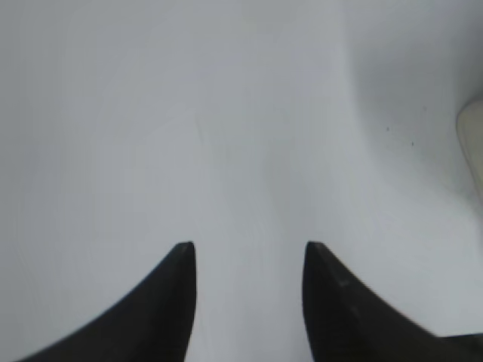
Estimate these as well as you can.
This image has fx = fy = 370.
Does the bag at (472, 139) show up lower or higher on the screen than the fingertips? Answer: Higher
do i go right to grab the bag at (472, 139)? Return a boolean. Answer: True
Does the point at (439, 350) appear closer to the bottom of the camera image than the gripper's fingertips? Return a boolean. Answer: True
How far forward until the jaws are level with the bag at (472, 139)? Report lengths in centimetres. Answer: 22.0
